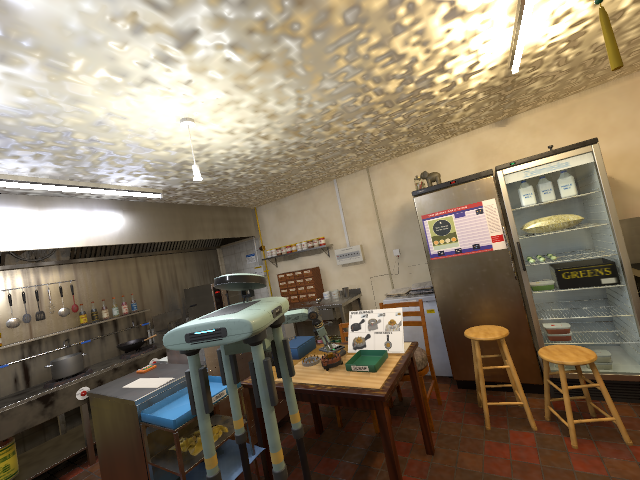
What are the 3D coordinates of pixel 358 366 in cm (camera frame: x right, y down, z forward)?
(22.9, 75.2, 169.1)

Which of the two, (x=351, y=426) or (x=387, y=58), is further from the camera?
(x=351, y=426)

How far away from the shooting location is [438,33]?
148.5 cm

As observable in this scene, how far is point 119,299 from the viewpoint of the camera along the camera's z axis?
147.38 inches

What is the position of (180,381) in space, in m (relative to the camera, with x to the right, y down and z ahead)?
(-0.919, 0.933, 1.874)

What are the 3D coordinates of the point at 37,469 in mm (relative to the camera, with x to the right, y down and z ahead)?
(-2411, 1958, 2426)

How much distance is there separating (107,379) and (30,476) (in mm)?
791

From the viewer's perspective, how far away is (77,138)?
1.770 metres

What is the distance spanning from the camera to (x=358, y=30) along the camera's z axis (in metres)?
1.355

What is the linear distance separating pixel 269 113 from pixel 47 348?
348.2 centimetres

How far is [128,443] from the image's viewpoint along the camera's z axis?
1.714m

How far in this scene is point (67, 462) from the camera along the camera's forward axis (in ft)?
9.116

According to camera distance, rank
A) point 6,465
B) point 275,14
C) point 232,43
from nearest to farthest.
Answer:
point 275,14 < point 232,43 < point 6,465

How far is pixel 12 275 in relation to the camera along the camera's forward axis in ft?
9.751

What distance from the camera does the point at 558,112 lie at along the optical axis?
2.730 m

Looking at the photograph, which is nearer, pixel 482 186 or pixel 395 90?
pixel 395 90

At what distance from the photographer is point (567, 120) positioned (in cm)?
269.9

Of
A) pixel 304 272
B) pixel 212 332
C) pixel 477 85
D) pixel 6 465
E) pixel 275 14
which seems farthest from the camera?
pixel 304 272

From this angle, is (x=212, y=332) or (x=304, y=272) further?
(x=304, y=272)

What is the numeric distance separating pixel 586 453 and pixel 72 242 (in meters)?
4.216

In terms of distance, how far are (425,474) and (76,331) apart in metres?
3.818

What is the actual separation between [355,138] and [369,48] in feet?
3.876

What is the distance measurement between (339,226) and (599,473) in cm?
312.4
